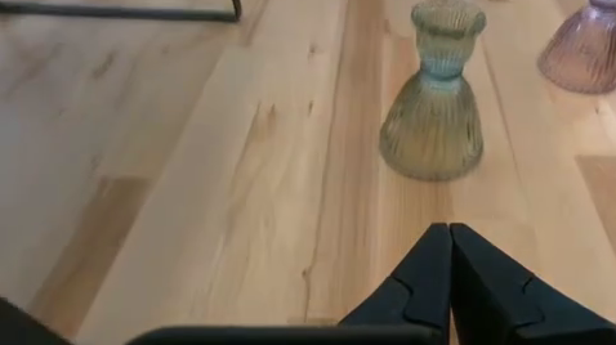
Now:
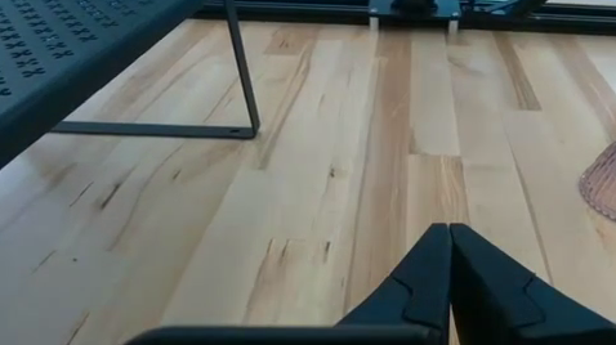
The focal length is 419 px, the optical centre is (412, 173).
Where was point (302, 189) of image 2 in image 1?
[285, 63]
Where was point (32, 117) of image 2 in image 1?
out of view
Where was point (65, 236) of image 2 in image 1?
[69, 97]
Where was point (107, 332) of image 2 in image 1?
[123, 165]
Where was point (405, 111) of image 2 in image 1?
[380, 1]
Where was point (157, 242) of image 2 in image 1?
[156, 102]
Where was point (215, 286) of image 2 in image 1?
[213, 133]
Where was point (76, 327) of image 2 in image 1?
[95, 161]
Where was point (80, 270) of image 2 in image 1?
[89, 122]
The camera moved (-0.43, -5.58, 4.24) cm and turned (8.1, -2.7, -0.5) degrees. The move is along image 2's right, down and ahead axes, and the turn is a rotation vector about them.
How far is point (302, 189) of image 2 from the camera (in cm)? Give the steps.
In image 1: (285, 63)
Lens distortion: small
Without the rotation = (285, 63) rotated by (-8.1, 2.7, 0.5) degrees = (310, 124)
Shift in y = 124 - 189 = -65 px
Pixels from centre = 124 - 173 = -49 px
Depth = (focal length × move down - pixels from centre × move ahead) / shift = (419 × (-5.58) - (-49) × 4.24) / (-65) = (-2338.02 - (-207.76)) / (-65) = -2130.26 / (-65) = 32.8 cm
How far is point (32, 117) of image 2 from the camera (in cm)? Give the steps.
In image 1: out of view, so can't triangulate
Estimated depth ≈ 13.9 cm
